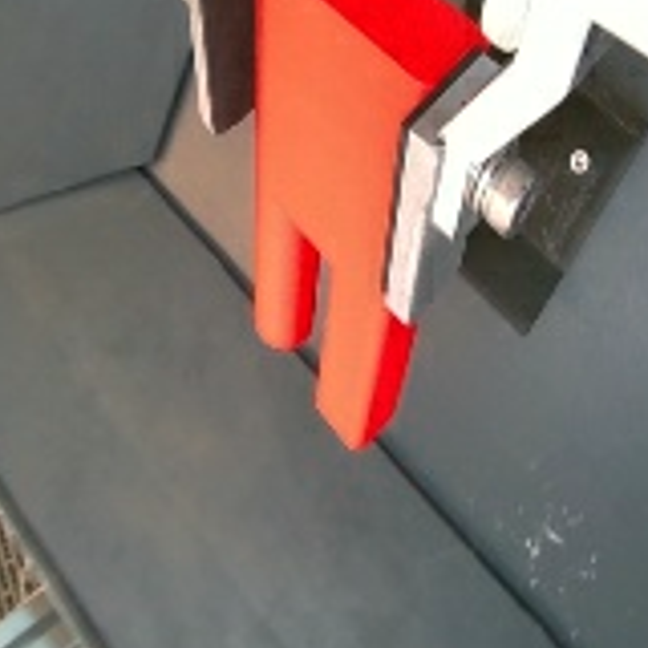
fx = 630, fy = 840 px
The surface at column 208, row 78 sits 14.1 cm from the camera.
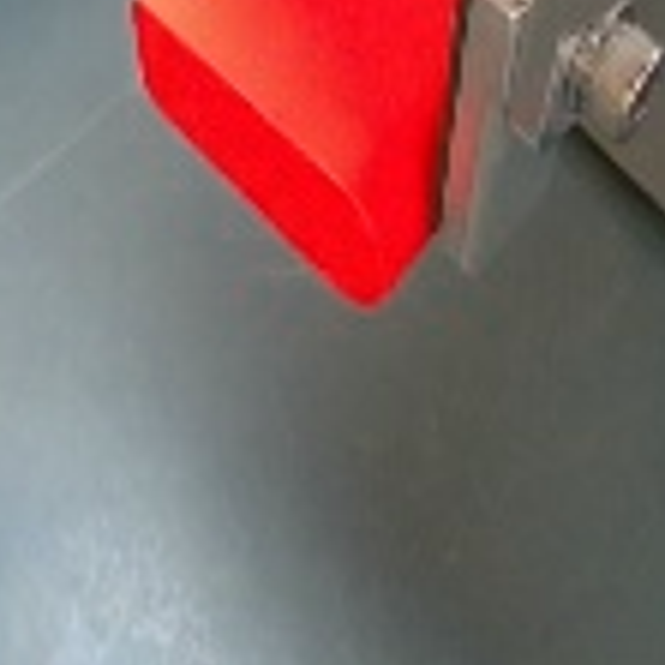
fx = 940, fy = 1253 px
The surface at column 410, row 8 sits 14.1 cm from the camera.
